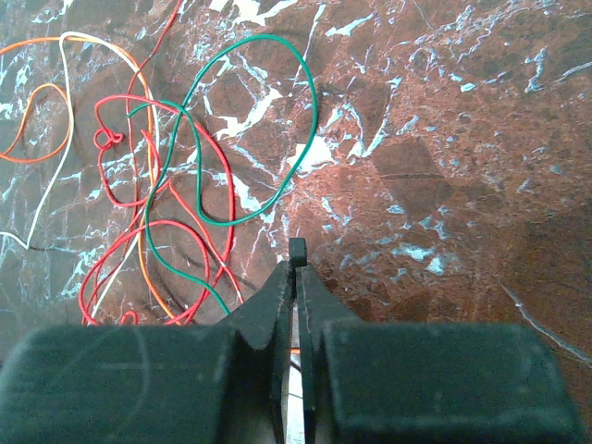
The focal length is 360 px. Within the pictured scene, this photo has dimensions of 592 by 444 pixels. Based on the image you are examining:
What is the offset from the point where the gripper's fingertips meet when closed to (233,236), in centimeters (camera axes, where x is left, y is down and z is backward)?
(2.6, -1.2, -2.8)

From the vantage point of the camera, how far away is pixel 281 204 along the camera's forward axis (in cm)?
16.4

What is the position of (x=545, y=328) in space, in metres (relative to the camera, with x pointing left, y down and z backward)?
(-0.074, 0.031, -0.107)

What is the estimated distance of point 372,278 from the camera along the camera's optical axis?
13.8 cm

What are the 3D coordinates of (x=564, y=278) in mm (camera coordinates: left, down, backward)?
(-79, 16, -106)

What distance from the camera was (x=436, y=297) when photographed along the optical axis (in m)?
0.125

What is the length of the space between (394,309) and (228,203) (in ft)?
0.310

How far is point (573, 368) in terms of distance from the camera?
0.337 feet

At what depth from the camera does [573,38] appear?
111 mm

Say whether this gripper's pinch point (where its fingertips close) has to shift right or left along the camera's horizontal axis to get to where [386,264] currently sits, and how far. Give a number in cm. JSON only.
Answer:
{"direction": "right", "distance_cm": 3.8}

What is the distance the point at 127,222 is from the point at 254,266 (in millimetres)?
106

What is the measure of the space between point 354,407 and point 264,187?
0.146 metres

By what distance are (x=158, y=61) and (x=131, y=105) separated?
1.36 inches

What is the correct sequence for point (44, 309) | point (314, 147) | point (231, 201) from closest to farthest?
point (314, 147) → point (231, 201) → point (44, 309)

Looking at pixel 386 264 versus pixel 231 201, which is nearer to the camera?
pixel 386 264

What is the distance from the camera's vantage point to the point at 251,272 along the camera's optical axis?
0.169m

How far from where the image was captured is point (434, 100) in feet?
0.433

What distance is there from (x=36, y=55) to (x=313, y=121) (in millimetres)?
314

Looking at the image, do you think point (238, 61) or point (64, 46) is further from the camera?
point (64, 46)

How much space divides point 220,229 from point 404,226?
9.2cm

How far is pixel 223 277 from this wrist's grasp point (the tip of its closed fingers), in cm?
4.3

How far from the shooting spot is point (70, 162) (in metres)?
0.272

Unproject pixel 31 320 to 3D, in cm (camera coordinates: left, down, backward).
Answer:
(20.8, 7.5, -28.1)

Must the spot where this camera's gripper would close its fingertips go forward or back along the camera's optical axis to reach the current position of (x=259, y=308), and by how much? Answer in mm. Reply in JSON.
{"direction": "back", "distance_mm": 56}

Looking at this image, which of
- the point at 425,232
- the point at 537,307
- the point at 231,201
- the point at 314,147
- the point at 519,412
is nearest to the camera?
the point at 519,412

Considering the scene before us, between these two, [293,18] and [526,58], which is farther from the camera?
[293,18]

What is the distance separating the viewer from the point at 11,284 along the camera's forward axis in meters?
0.306
